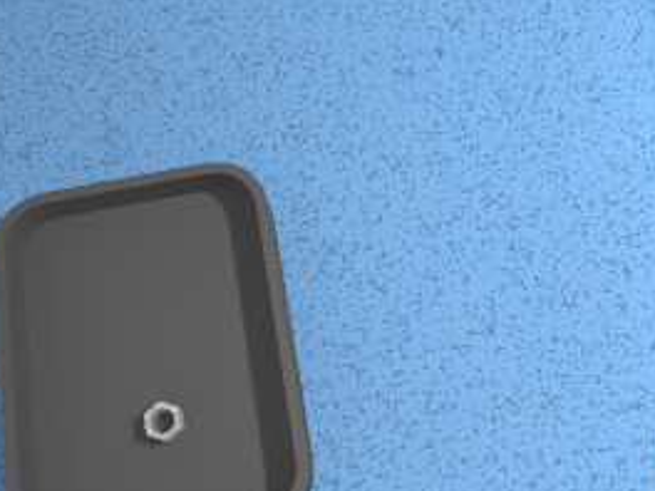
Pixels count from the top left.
Measured from the camera, the nut seen at (152, 417) is 23.4 centimeters away.
The point at (475, 472) lies at roughly 22.9 centimeters from the camera.
Looking through the camera, the tray seen at (135, 340) is about 24.5 centimeters away.
The point at (561, 482) has a depth from the camera of 22.7 centimeters.
From the viewpoint of this photo, the point at (375, 427) is 23.5 centimeters away.
